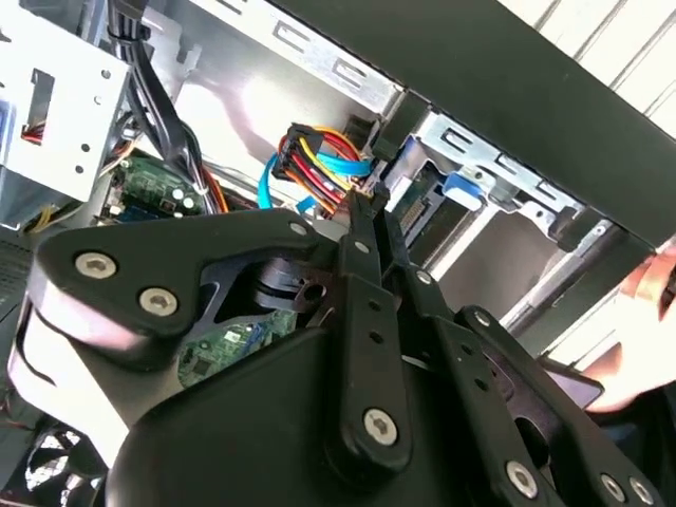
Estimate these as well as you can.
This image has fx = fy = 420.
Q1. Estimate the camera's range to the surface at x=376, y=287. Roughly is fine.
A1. The camera is 4 inches from the surface at x=376, y=287.

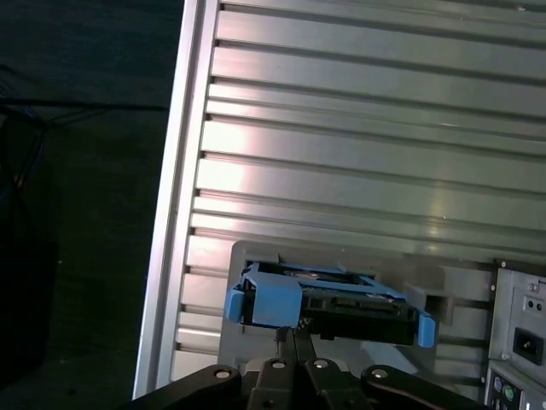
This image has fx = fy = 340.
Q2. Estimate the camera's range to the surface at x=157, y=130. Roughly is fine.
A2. The camera is 46 inches from the surface at x=157, y=130.

